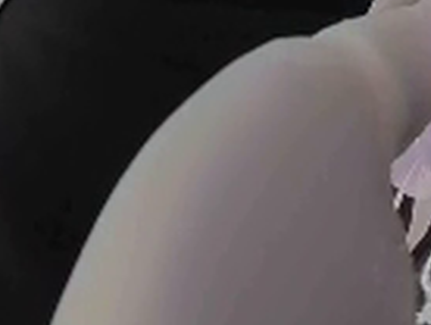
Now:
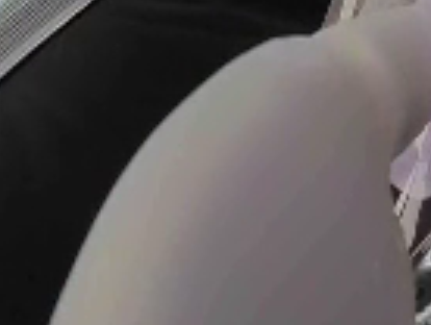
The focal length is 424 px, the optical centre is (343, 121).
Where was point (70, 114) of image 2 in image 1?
[68, 29]
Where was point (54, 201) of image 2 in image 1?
[64, 119]
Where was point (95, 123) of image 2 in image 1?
[93, 32]
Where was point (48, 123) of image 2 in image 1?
[47, 44]
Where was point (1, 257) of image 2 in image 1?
[20, 188]
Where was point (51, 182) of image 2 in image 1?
[58, 101]
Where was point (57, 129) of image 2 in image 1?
[57, 48]
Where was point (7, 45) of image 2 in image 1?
out of view
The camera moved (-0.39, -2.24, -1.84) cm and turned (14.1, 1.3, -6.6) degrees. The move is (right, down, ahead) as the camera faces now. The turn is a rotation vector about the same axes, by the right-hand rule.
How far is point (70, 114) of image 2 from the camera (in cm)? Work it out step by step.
In image 1: (68, 29)
Lens distortion: too large to triangulate
Depth ≈ 108.7 cm
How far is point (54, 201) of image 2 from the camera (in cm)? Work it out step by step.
In image 1: (64, 119)
Lens distortion: too large to triangulate
Depth ≈ 88.3 cm
